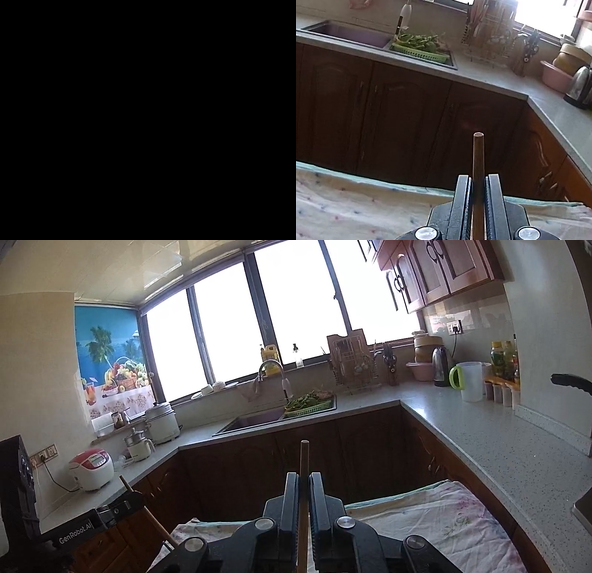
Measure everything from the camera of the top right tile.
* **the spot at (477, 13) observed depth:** 1.41 metres
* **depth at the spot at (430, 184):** 1.41 metres
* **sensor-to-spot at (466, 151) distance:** 1.33 metres
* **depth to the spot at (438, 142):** 1.30 metres
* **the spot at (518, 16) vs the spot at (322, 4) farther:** the spot at (518, 16)
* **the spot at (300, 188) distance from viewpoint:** 0.41 metres
